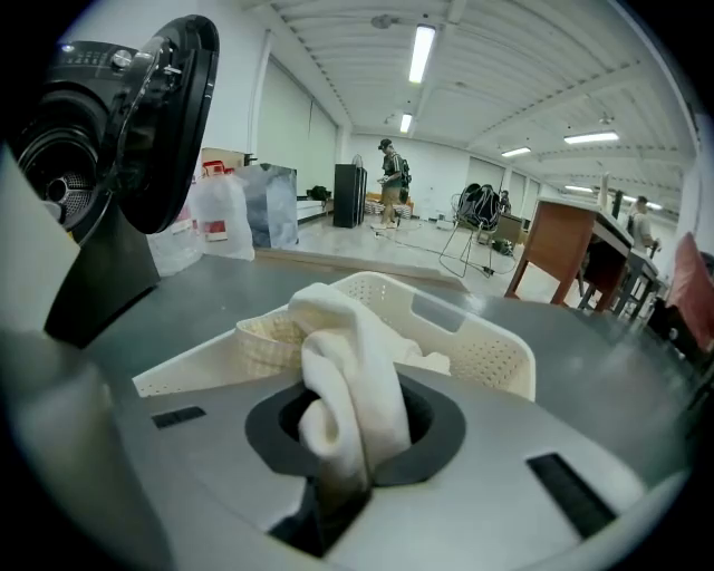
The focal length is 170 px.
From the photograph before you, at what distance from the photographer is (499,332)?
0.153 metres

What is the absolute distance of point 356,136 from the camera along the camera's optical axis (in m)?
4.509

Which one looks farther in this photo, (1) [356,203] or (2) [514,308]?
(1) [356,203]

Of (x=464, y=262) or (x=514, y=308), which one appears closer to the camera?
(x=514, y=308)

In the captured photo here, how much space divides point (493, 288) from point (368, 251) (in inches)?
52.69

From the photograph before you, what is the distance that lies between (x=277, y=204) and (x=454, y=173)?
5852 millimetres

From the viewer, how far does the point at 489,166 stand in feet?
14.158

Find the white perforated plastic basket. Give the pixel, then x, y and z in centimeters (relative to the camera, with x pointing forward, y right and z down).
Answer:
(491,360), at (16.2, 15.9, 9.8)

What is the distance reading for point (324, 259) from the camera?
1096 mm

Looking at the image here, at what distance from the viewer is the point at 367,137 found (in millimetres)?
4499

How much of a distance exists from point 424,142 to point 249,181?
5.705 metres

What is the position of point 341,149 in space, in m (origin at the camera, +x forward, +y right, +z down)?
(4.354, -0.541, -3.933)

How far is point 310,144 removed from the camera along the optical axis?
2954 mm

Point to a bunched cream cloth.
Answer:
(355, 369)

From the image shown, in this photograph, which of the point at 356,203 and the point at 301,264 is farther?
the point at 356,203

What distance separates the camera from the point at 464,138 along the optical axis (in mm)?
3840

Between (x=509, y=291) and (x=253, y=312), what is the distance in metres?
1.323

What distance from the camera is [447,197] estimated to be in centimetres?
504.9

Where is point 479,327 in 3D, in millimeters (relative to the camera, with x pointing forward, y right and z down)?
(169, 139, 55)
